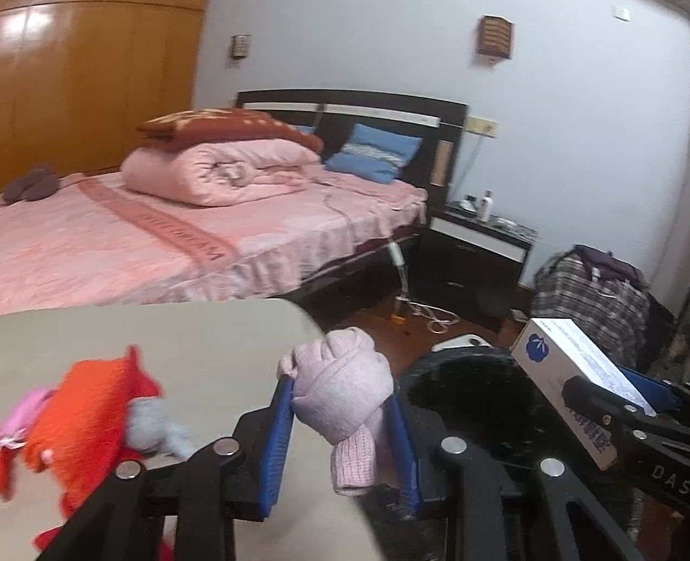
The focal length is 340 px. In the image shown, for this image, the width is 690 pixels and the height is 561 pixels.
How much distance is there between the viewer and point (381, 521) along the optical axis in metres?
0.198

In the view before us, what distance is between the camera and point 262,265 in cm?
91.0

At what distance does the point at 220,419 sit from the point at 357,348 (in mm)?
233

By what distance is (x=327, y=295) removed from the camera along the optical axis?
1.198 meters

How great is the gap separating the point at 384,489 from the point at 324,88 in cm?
234.5

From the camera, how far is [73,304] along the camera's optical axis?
488 millimetres

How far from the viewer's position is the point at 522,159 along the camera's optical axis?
4.877 ft

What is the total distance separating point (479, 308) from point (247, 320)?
129.8cm

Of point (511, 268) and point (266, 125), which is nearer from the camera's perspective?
point (266, 125)

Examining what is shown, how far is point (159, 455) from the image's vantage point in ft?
0.745

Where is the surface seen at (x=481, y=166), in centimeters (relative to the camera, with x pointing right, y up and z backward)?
(73.6, 62.3, -162.3)

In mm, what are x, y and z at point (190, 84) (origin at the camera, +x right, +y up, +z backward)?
(-1587, 2067, -2755)

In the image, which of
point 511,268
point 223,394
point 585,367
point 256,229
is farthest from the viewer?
point 511,268

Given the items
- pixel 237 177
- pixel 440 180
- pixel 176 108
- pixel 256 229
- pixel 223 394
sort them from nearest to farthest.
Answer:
pixel 223 394 → pixel 256 229 → pixel 237 177 → pixel 440 180 → pixel 176 108

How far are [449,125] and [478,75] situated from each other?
0.355 meters

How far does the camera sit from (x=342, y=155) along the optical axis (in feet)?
5.771

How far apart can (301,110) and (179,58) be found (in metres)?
1.756

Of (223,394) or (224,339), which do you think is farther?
(224,339)

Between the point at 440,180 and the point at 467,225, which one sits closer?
the point at 467,225

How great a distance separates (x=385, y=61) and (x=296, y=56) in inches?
29.93

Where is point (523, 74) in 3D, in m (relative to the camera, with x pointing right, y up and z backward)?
(0.945, 1.100, -1.329)

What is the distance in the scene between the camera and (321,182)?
1.629 m

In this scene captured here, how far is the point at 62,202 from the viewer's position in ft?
3.367
